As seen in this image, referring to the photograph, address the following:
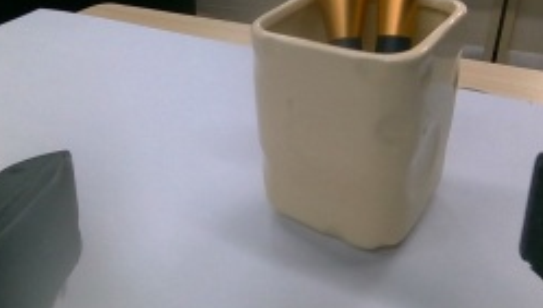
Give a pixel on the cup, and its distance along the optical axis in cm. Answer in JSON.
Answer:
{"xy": [356, 127], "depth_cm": 19.7}

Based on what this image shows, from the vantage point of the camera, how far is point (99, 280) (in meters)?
0.24

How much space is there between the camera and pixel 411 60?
0.18 meters

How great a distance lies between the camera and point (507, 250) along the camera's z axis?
0.24 metres

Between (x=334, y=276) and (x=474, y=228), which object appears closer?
(x=334, y=276)

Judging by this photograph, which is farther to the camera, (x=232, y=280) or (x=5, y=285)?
(x=232, y=280)

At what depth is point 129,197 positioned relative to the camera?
289mm

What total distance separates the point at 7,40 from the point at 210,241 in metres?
0.42

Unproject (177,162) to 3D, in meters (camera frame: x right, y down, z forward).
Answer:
(-0.063, 0.006, 0.316)

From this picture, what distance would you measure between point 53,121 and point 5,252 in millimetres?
336

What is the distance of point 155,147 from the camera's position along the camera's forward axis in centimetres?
33.2

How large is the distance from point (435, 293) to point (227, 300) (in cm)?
9.6

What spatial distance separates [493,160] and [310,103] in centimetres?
15.6

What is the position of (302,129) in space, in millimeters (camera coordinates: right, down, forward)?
(14, -11, 215)

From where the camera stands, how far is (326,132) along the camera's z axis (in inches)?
8.14

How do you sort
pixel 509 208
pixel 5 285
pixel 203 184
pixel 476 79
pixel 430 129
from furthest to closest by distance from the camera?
1. pixel 476 79
2. pixel 203 184
3. pixel 509 208
4. pixel 430 129
5. pixel 5 285

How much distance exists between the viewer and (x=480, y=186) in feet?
0.91

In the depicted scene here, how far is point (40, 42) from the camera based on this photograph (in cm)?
51.1
